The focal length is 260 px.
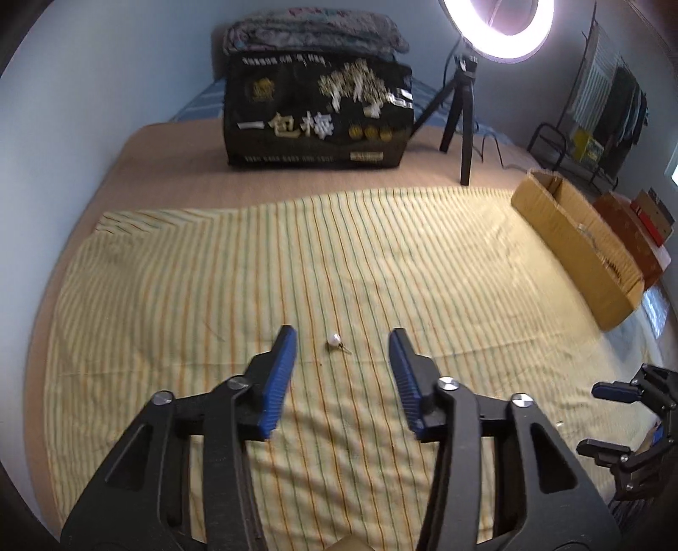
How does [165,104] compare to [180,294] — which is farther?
[165,104]

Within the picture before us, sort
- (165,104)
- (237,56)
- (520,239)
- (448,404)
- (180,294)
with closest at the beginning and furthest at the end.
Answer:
(448,404) < (180,294) < (237,56) < (520,239) < (165,104)

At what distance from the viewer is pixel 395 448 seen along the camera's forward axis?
0.439 ft

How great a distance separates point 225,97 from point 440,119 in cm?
61.8

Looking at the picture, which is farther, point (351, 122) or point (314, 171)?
point (314, 171)

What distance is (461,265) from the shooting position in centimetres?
23.9

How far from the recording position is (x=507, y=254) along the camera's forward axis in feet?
0.858

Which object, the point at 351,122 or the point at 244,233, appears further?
the point at 351,122

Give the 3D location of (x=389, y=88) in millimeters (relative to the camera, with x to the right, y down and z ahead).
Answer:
(64, -230, 275)

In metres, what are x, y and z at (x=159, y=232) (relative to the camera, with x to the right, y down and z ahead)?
(-0.175, -0.034, 0.209)

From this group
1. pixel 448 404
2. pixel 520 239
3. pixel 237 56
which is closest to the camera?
pixel 448 404

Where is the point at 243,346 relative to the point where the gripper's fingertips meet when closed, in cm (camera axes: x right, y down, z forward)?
(-6.4, 1.9, 3.2)

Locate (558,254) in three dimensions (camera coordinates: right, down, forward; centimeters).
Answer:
(30.5, -1.8, 27.0)

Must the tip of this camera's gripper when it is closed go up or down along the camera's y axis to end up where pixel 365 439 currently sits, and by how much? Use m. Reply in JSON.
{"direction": "down", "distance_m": 0.072}

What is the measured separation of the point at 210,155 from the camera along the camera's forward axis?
31.2cm

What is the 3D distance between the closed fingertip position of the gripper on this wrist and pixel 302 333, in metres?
0.054

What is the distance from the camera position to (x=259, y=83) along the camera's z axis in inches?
9.27

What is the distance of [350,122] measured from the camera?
28.5 centimetres

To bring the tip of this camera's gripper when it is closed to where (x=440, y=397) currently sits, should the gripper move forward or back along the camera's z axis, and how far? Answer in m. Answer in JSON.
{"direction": "back", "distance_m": 0.061}

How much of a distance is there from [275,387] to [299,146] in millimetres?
279

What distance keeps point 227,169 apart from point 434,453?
357 millimetres

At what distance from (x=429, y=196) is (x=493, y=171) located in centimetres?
24.1

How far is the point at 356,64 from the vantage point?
24.9 cm

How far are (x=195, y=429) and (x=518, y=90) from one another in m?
2.398

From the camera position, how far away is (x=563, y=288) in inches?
9.49

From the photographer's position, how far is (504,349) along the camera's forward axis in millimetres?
184

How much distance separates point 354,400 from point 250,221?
7.12 inches
